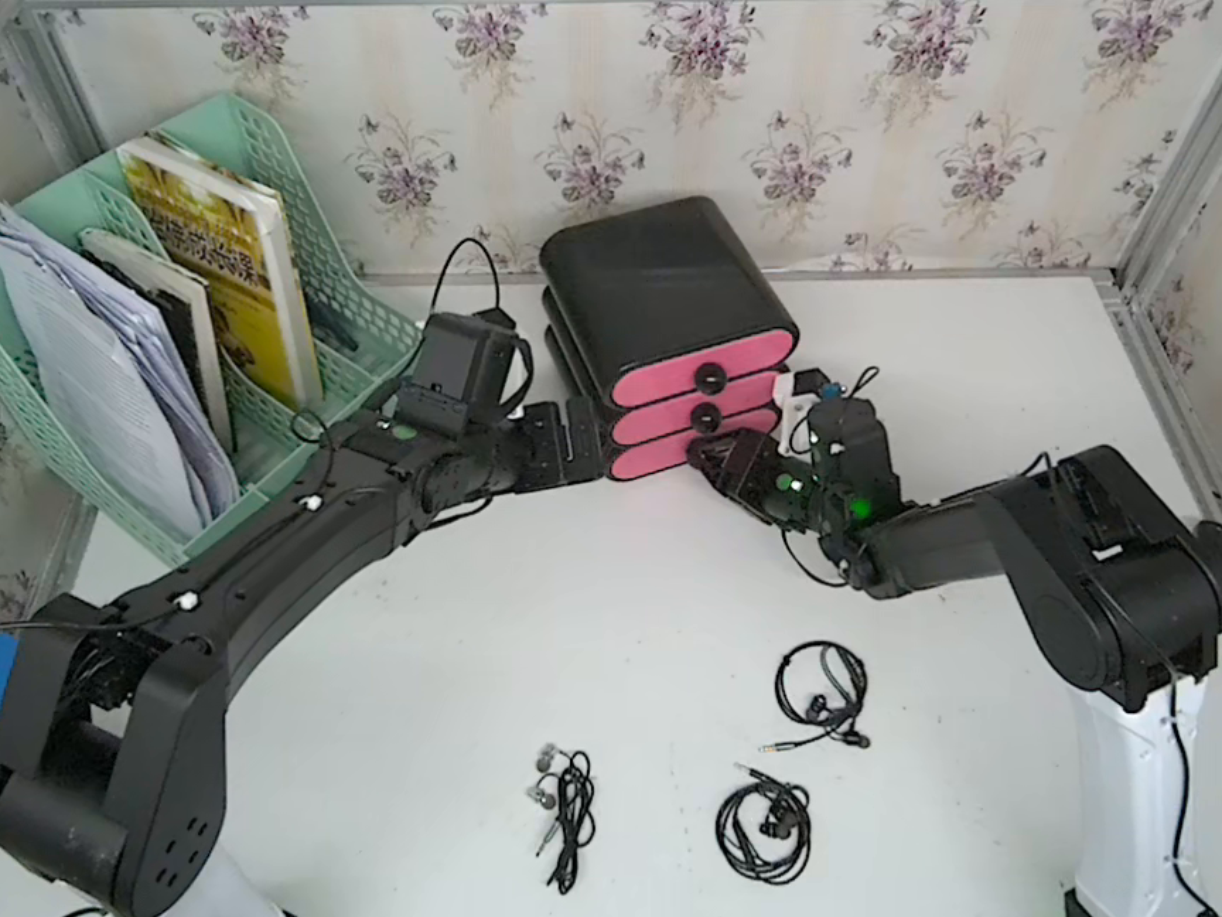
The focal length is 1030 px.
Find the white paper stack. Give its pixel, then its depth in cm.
(92, 345), 85.1 cm
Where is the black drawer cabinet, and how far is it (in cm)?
(627, 286), 99.8 cm
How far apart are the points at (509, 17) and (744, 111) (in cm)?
26.8
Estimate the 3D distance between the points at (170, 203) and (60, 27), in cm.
22.9
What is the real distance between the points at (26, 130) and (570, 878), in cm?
87.2
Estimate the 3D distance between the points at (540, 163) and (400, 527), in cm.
63.9
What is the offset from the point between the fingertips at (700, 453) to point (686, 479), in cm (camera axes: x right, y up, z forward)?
-1.3, -2.7, 1.2
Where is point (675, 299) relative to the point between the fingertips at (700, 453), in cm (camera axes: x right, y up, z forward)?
-2.8, 15.1, -3.9
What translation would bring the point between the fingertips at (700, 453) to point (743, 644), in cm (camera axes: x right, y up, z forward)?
3.0, -16.7, -9.2
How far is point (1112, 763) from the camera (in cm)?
60.1
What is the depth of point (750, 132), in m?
1.132
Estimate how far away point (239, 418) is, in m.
1.080
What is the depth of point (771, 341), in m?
0.955
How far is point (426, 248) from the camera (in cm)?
123.5
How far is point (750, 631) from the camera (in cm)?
94.2
